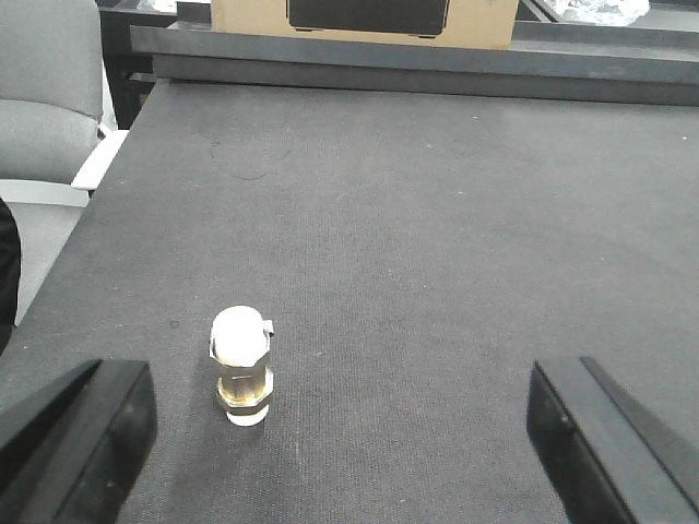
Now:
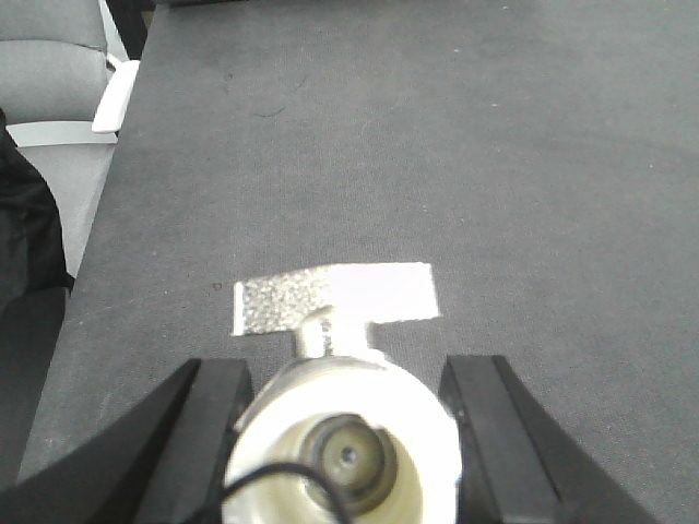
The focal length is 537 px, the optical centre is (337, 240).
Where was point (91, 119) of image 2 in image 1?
[71, 180]
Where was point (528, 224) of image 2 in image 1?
[487, 296]
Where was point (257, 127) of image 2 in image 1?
[236, 187]
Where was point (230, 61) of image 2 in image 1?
[219, 131]
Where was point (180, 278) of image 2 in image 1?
[138, 313]
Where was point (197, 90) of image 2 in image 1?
[183, 151]
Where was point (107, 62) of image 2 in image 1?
[98, 130]
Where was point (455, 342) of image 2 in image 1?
[410, 398]
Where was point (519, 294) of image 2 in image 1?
[475, 358]
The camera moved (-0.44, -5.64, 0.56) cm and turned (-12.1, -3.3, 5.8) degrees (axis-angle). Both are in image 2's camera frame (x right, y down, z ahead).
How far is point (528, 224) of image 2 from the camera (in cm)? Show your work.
Same point in image 1: (487, 296)
Lens distortion: small
Without the rotation = (487, 296) rotated by (12.1, 3.3, -5.8) degrees = (521, 165)
Shift in y = 165 - 224 = -59 px
Pixels from centre = 165 - 240 = -75 px
Depth = (focal length * move down - pixels from centre * move ahead) / shift = (537 * (-5.64) - (-75) * 0.56) / (-59) = (-3028.68 - (-42)) / (-59) = -2986.68 / (-59) = 50.6 cm
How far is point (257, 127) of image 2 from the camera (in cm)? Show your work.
Same point in image 1: (236, 187)
Lens distortion: small
Without the rotation = (236, 187) rotated by (12.1, 3.3, -5.8) degrees = (253, 79)
Shift in y = 79 - 127 = -48 px
Pixels from centre = 79 - 240 = -161 px
Depth = (focal length * move down - pixels from centre * move ahead) / shift = (537 * (-5.64) - (-161) * 0.56) / (-48) = (-3028.68 - (-90.16)) / (-48) = -2938.52 / (-48) = 61.2 cm
